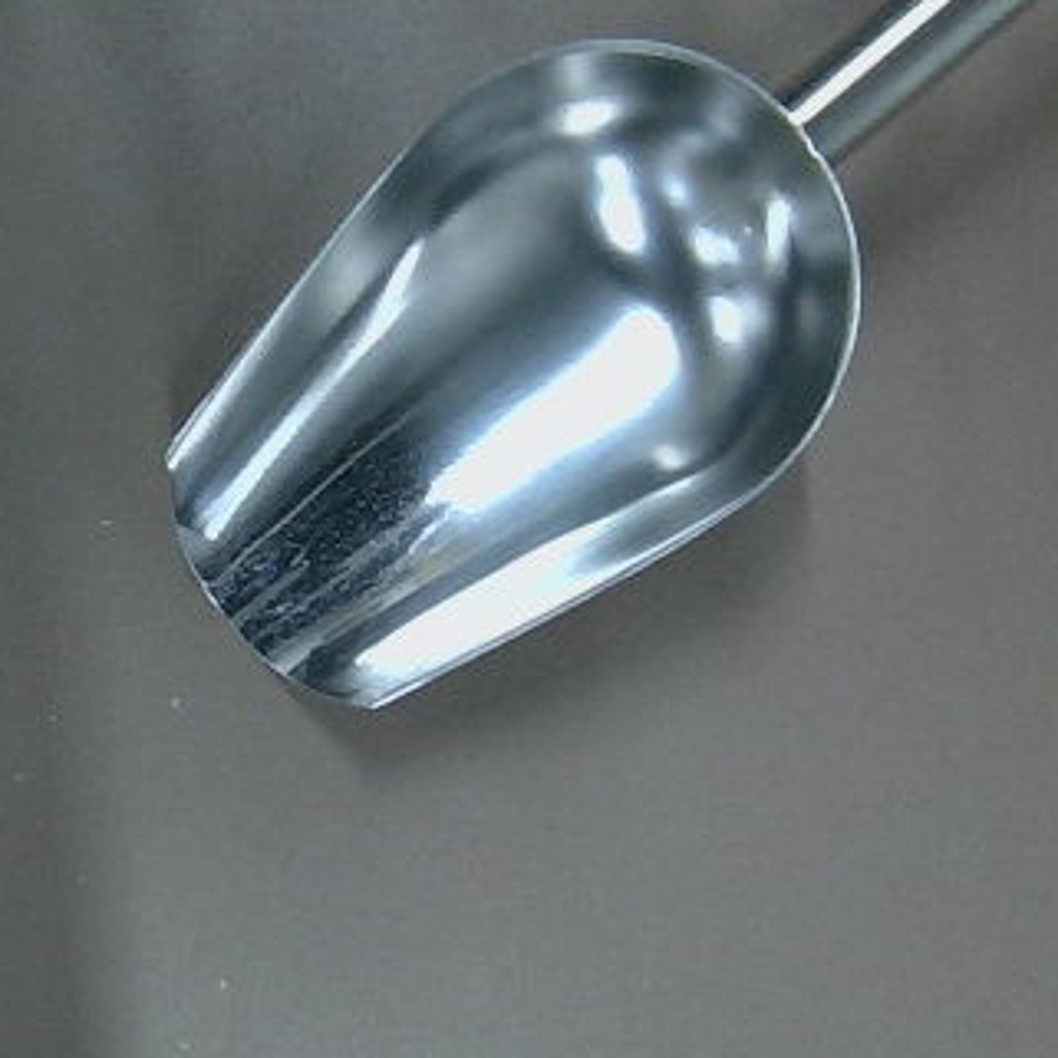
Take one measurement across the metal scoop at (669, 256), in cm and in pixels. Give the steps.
True span ≈ 9.2 cm
Opposite edges: (491, 77), (824, 411)
Span in the image = √((824 − 491)² + (411 − 77)²) = 472 px
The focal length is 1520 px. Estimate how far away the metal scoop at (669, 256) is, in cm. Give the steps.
Distance from the camera = focal length × true span / span in the image = 1520 × 9.2 / 472 = 29.6 cm
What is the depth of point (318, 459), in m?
0.315
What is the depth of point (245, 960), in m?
0.337
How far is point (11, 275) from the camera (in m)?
0.335
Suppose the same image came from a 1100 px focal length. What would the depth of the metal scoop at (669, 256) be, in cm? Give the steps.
Distance from the camera = focal length × true span / span in the image = 1100 × 9.2 / 472 = 21.4 cm
